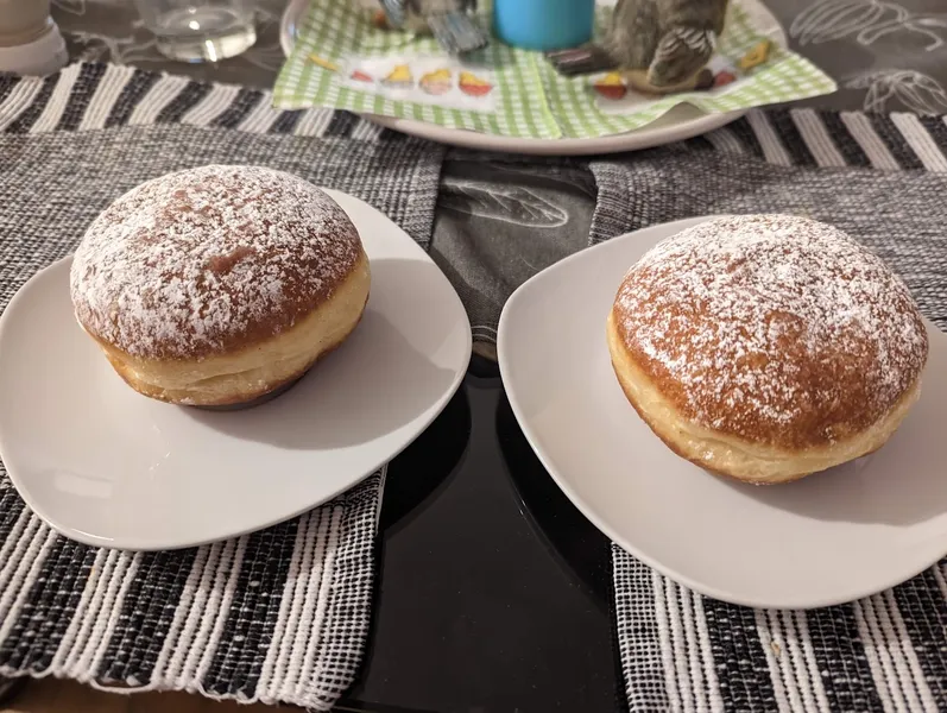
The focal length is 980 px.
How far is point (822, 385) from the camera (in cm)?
27.9
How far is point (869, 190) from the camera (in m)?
0.417
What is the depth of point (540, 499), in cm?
31.1
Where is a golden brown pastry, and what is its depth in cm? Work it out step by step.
Location: (766, 346)
Edge pixels: (607, 325), (921, 370)
Size in pixels = √((921 - 607)² + (370 - 325)²) = 317 px
True size ≈ 9.3 cm
Distance = focal length × true size / size in pixels = 980 × 9.3 / 317 = 28.8 cm
